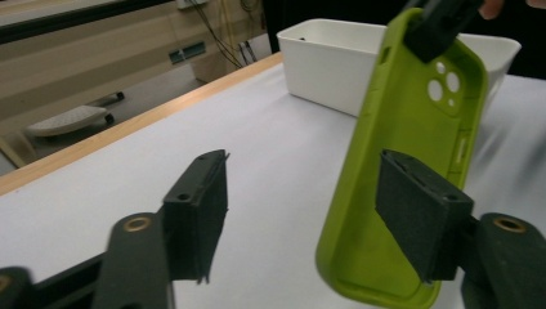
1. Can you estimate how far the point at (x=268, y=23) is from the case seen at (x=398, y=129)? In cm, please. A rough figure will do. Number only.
148
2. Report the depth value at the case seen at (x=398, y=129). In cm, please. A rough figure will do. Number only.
16
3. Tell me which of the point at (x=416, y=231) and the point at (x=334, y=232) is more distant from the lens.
point at (x=334, y=232)
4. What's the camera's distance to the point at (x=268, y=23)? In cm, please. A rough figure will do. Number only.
147
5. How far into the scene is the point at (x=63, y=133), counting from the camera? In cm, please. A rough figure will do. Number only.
173
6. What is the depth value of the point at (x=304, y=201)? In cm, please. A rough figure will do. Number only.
28
